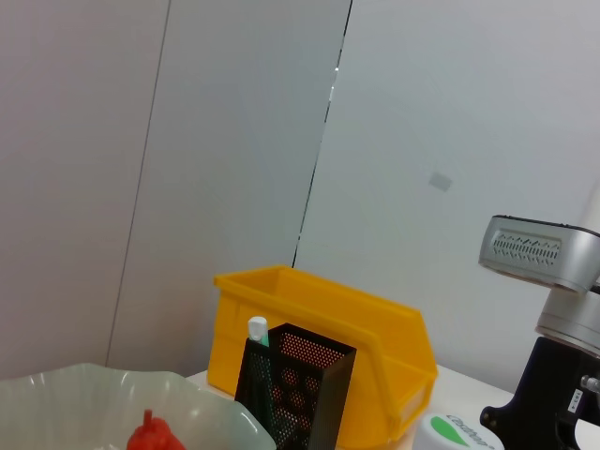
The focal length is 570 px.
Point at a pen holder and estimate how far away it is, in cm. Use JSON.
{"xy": [294, 380], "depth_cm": 43.5}
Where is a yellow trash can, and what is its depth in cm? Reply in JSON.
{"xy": [376, 323], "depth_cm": 63.4}
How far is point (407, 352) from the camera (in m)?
0.621
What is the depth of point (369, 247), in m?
0.892
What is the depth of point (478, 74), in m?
0.813
